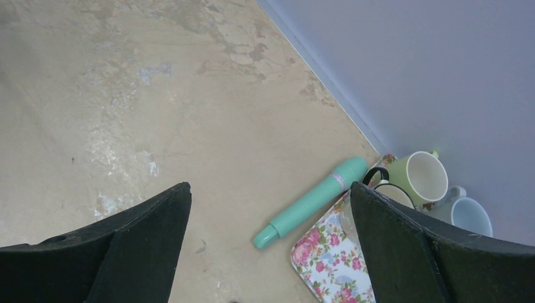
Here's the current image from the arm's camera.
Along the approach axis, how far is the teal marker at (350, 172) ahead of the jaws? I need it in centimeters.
21.4 centimeters ahead.

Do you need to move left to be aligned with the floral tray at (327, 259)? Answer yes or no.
no

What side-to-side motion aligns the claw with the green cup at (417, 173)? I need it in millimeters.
Close to 249 millimeters to the right.

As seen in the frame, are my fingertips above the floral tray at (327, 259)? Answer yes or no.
Yes.

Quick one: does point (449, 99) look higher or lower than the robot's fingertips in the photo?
In the photo, point (449, 99) appears higher than the robot's fingertips.

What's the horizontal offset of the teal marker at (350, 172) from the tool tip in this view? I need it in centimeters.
My estimate is 13.3 centimeters to the right.

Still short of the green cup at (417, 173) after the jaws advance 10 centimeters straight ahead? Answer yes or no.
yes

